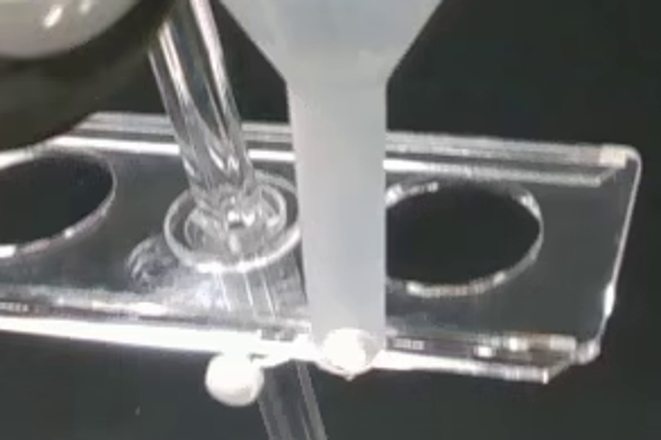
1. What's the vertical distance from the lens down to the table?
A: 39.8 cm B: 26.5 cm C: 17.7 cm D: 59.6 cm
A
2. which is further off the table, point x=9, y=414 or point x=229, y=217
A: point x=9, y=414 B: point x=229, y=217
B
